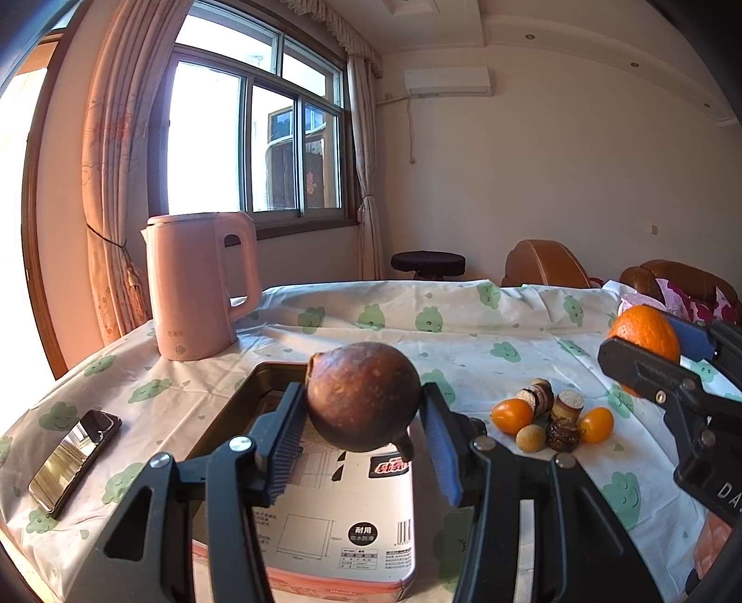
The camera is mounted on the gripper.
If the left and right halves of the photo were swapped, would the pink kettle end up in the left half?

no

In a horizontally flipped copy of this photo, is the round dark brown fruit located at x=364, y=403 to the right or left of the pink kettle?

left

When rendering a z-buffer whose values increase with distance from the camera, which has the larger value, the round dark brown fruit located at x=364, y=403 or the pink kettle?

the pink kettle

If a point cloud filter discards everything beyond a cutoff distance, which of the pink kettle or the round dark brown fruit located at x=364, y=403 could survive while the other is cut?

the round dark brown fruit

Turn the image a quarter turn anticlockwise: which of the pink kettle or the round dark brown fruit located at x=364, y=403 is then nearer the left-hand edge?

the pink kettle

